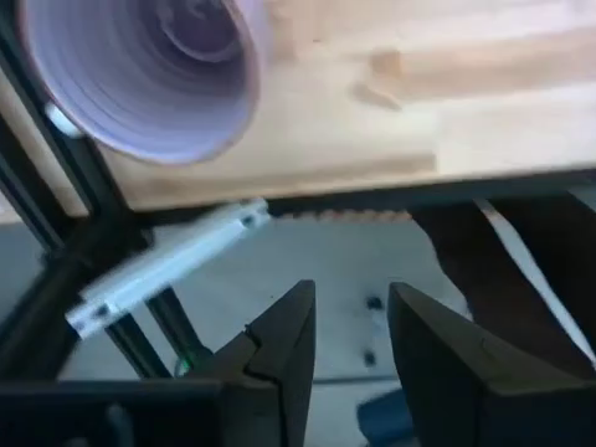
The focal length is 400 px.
1. Find the distance between the surface at column 325, row 29 and the camera. Measure in mm. No need to be exact.
245 millimeters
2. Given 700 millimeters, is the surface at column 395, row 127 nearer the camera than that?
yes
3. Between the surface at column 502, row 363 and the surface at column 226, row 189, which is at greater depth?
the surface at column 226, row 189
4. The surface at column 211, row 365: less than 40 millimeters from camera?
no
